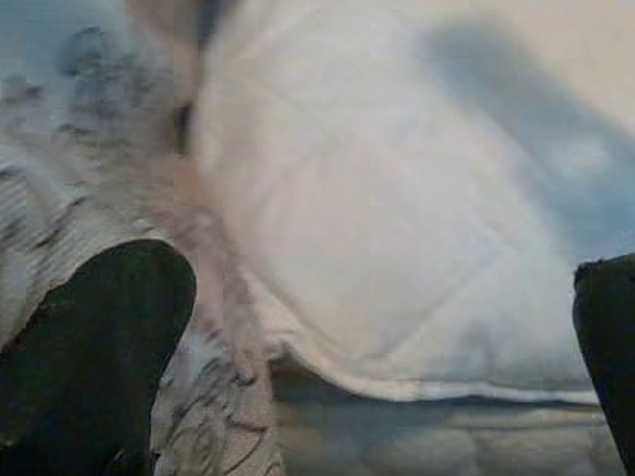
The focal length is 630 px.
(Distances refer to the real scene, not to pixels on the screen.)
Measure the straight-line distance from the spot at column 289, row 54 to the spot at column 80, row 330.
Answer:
13.4 in
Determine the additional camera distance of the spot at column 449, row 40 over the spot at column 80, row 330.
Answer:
12.2 in
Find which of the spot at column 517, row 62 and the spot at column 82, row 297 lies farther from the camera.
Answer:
the spot at column 517, row 62
